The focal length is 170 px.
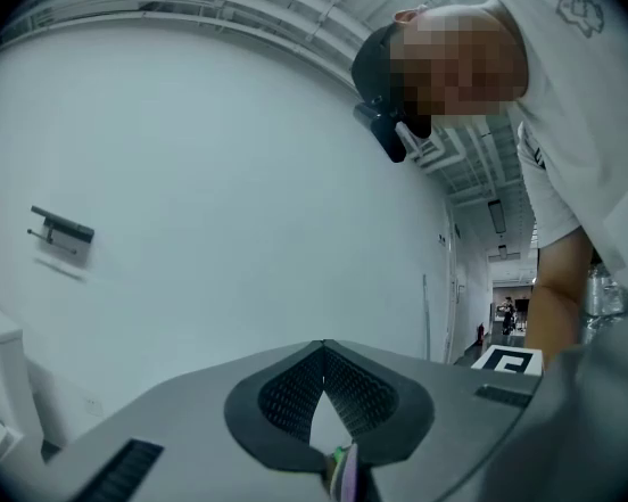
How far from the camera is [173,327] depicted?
44.5 centimetres

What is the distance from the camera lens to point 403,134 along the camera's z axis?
4.119 ft

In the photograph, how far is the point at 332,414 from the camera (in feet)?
2.19

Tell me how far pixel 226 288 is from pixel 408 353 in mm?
1271

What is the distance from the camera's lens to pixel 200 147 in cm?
56.1

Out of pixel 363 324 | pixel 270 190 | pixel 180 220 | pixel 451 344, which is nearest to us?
pixel 180 220

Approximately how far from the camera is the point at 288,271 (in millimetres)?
679

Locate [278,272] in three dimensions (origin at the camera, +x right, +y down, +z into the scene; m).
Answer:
(-0.140, 0.084, 0.659)

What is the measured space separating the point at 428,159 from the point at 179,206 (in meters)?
1.97

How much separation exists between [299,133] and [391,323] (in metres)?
1.22

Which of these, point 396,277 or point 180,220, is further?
point 396,277

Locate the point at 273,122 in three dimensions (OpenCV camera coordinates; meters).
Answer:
(-0.205, -0.643, 0.743)

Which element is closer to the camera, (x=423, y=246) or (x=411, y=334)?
(x=411, y=334)

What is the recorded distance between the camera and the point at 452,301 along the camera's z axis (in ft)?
4.90

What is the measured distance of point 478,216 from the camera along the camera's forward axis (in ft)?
7.05

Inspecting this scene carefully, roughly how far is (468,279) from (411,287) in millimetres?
1699

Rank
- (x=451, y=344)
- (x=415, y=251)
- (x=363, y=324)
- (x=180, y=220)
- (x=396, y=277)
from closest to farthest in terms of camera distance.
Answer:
(x=180, y=220)
(x=363, y=324)
(x=396, y=277)
(x=415, y=251)
(x=451, y=344)

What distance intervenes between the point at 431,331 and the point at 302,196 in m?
1.53

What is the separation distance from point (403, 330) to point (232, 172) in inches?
52.12

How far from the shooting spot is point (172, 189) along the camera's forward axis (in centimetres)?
50.0

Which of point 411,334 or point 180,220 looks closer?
point 180,220

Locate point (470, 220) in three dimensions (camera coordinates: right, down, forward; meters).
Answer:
(2.693, -0.568, 2.317)

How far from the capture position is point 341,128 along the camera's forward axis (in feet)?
3.25
